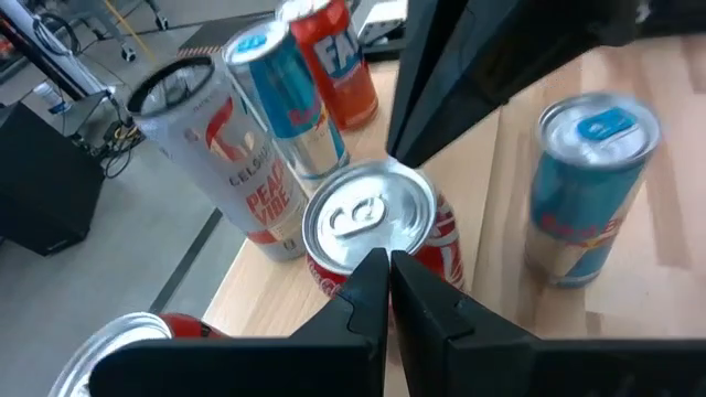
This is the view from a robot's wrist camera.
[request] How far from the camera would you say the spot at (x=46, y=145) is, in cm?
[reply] 192
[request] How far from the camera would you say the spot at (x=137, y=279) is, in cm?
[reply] 162
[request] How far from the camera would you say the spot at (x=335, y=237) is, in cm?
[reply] 14
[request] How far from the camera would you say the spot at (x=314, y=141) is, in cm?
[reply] 29
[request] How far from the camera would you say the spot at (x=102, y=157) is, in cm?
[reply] 238
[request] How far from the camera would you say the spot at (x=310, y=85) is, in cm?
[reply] 27
